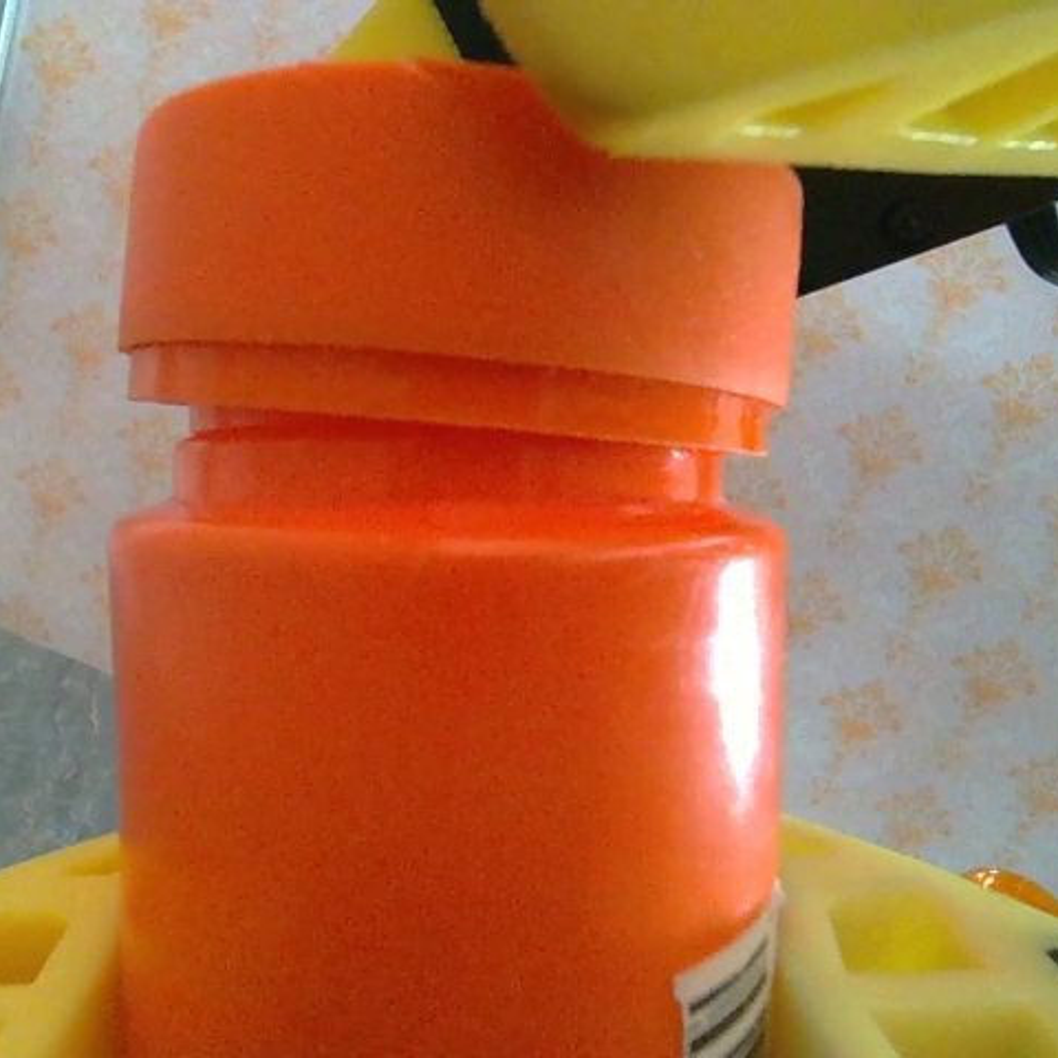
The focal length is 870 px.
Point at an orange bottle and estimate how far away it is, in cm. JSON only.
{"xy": [446, 607], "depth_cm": 4.8}
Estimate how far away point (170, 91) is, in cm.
61.3
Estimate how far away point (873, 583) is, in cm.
61.2
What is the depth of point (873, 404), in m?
0.589
